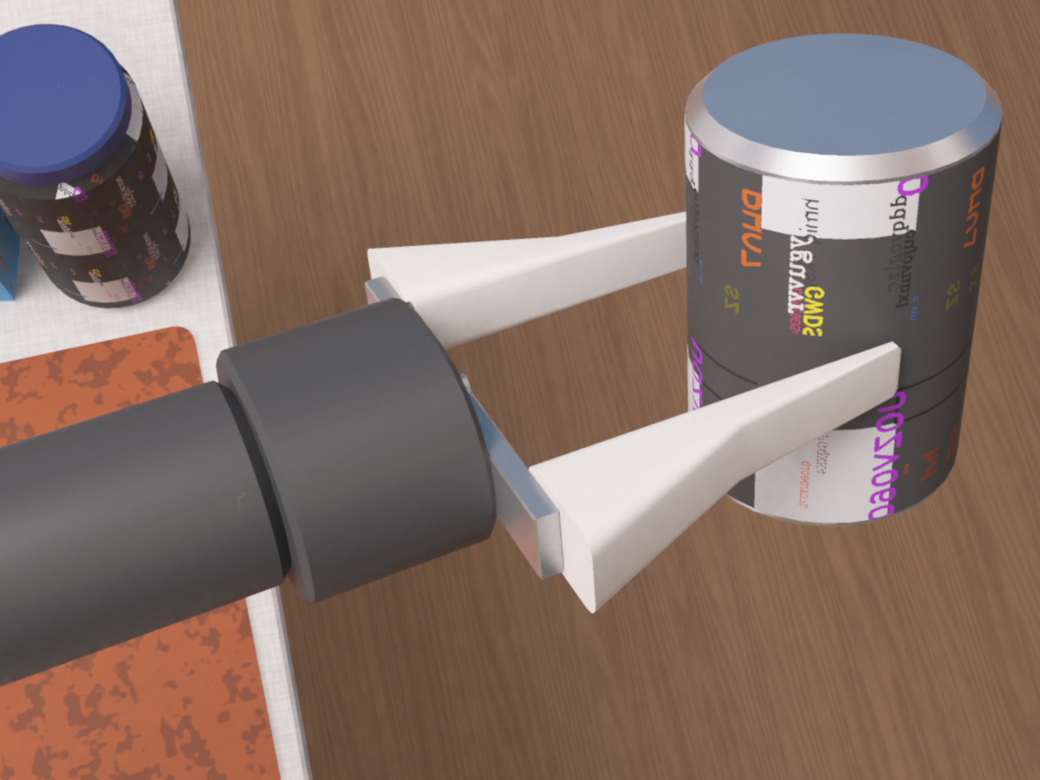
What distance separates the can located at <840, 253> from the camera? Report lengths in centimeters. A rough figure will do. 32
Which is at less depth: the point at <2, 126> or the point at <159, 286>? point at <2, 126>
What's the depth to the jar located at <86, 170>? Report lengths in centimeters. A rough figure will do. 59
Identify whichever of the point at <777, 83> and the point at <233, 270> lies farther from the camera. point at <233, 270>
How far from the camera would you say the point at <680, 314> is? Report lengths in centimeters. A rough figure will do. 163
Tell me how far into the scene the point at <877, 613> sits, measured from the camera. Report lengths in centimeters. A rough figure will do. 154
So how far is the jar located at <86, 170> from the point at <233, 270>? Report lengths in centimeters. A rough figure will do. 104
What depth would a depth sensor at the camera report for the point at <179, 172>? Report lengths in centimeters. A rough figure will do. 74
